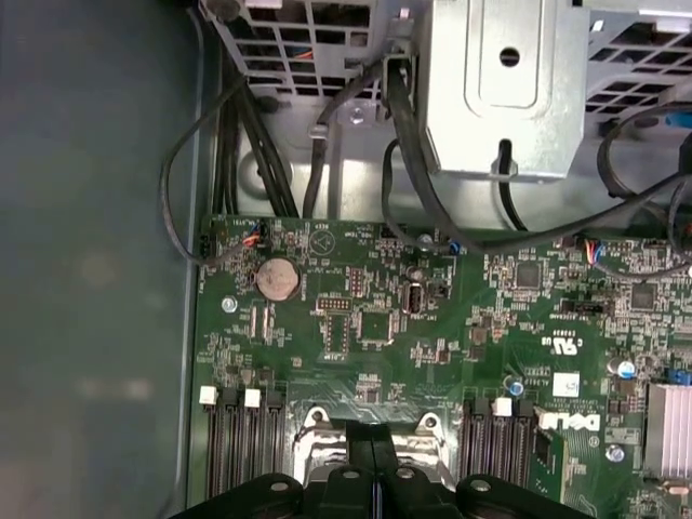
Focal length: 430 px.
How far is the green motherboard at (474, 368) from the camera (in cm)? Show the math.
Actual size ≈ 23.4 cm
Opposite edges: (194, 360), (665, 375)
Apparent size = √((665 − 194)² + (375 − 360)²) = 471 px
Distance = focal length × actual size ÷ apparent size = 430 × 23.4 ÷ 471 = 21.4 cm
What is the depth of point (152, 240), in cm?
16.6
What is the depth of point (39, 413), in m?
0.11
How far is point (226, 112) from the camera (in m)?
0.22
